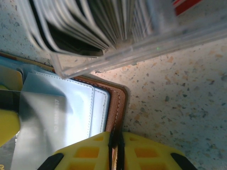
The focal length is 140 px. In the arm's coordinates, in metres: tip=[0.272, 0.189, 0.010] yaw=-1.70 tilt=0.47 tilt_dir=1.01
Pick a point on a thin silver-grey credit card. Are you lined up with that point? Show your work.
Thin silver-grey credit card: at (39, 131)
Where the gripper would land: (116, 137)
Gap right in the picture ≈ -0.061 m
Gap up in the picture ≈ -0.005 m, ignoring height (the point only appears above the landing spot because of the viewpoint)
Picture right, in the arm's axes = (cos(yaw), sin(yaw)) = (cos(-1.70), sin(-1.70)) = (-0.129, -0.992)
Picture up, in the arm's axes = (-sin(yaw), cos(yaw)) = (0.992, -0.129)
Move = gap right · picture right + gap up · picture up = -0.061 · (-0.129, -0.992) + (-0.005) · (0.992, -0.129) = (0.003, 0.061) m
Goal = tip + move = (0.272, 0.189) + (0.003, 0.061) = (0.275, 0.250) m
Distance to move = √(0.003² + 0.061²) = 0.061 m
Lined up (within 0.02 m)? 0.061 ≥ 0.02, so no
